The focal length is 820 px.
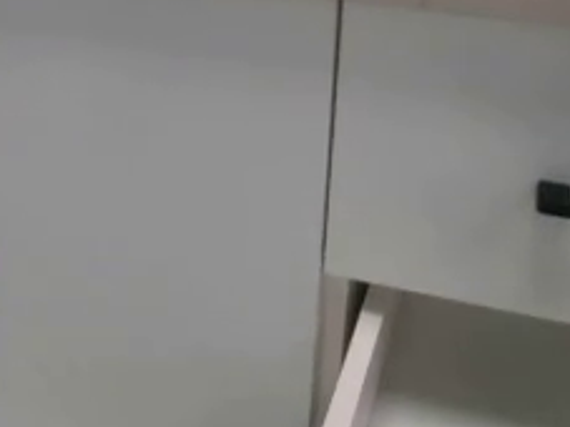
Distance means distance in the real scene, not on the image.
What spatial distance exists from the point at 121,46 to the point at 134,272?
0.19 m

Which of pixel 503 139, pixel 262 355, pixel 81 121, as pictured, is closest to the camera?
pixel 503 139

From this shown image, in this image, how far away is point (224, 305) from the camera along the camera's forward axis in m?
0.64

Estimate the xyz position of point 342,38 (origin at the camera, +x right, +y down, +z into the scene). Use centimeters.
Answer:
(3.2, -10.1, 49.6)

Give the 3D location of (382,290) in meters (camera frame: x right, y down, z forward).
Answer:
(0.073, 0.059, 0.629)

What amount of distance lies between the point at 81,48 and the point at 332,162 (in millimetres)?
180

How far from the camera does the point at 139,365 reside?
70.5 cm

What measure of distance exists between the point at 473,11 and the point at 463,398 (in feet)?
1.26

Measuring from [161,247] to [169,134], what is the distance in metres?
0.10

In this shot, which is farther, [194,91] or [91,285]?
[91,285]

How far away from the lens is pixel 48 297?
0.69 meters

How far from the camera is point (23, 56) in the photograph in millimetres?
558

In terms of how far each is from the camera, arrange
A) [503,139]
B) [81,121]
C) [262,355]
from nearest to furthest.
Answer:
[503,139]
[81,121]
[262,355]

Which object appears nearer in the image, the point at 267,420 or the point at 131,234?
the point at 131,234

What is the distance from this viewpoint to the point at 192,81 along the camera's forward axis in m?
0.54

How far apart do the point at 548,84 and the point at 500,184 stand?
0.07 metres

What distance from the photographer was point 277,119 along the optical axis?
53.7 cm

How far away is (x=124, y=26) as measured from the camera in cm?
52.7

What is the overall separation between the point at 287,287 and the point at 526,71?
0.23 meters

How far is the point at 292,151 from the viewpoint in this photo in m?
0.55

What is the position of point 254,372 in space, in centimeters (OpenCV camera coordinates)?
(-2.6, 13.3, 67.3)

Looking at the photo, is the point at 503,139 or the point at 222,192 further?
the point at 222,192

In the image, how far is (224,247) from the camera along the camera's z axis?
60.7 cm
